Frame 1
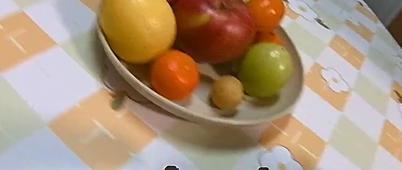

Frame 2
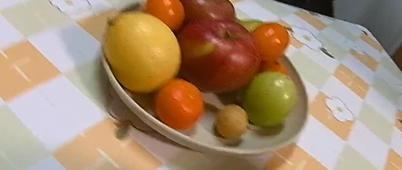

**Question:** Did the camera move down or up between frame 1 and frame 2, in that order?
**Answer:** Up

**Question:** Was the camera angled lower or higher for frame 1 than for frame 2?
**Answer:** Lower

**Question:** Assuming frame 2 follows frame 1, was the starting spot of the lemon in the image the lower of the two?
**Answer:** No

